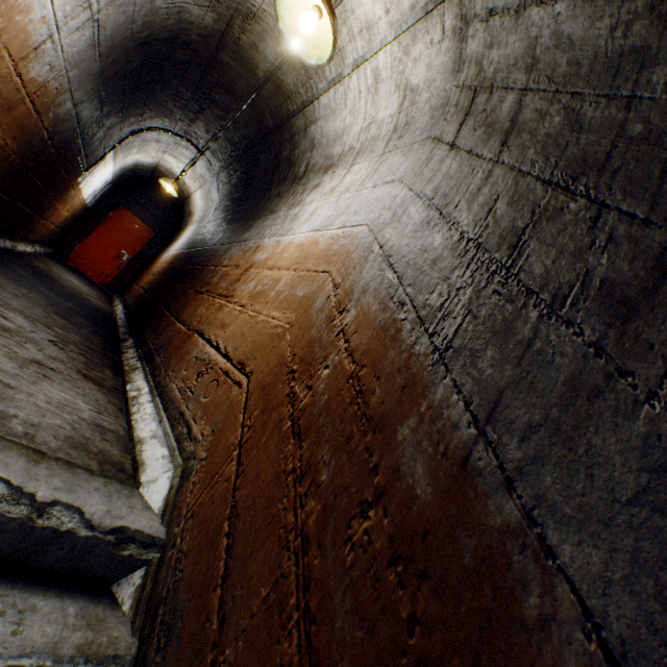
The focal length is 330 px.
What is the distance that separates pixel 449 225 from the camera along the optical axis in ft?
4.15

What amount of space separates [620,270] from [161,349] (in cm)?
296

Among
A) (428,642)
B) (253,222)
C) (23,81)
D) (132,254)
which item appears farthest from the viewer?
(132,254)

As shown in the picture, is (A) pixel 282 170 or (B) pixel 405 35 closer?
(B) pixel 405 35

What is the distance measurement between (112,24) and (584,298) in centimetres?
350

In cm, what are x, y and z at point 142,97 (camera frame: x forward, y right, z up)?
(411, -235, 291)

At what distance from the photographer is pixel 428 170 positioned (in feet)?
5.44

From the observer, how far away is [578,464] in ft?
1.92

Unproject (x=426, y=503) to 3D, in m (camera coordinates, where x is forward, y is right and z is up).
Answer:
(0.70, 0.20, -0.36)

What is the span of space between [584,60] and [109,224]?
34.8ft

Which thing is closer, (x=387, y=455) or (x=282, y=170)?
(x=387, y=455)

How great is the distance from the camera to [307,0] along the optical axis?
211 centimetres

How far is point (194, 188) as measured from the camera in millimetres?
7215

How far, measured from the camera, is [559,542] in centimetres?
54

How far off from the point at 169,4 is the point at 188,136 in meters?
3.05

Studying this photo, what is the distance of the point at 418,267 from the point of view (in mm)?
1230

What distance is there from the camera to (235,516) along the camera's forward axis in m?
1.04

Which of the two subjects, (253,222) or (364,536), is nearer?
(364,536)

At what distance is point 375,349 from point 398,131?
1.77 meters

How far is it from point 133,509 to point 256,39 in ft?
12.4

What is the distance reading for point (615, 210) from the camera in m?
0.83

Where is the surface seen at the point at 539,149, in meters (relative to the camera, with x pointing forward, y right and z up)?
(1.14, 0.70, 0.63)

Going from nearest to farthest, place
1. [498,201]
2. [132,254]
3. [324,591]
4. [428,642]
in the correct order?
[428,642], [324,591], [498,201], [132,254]
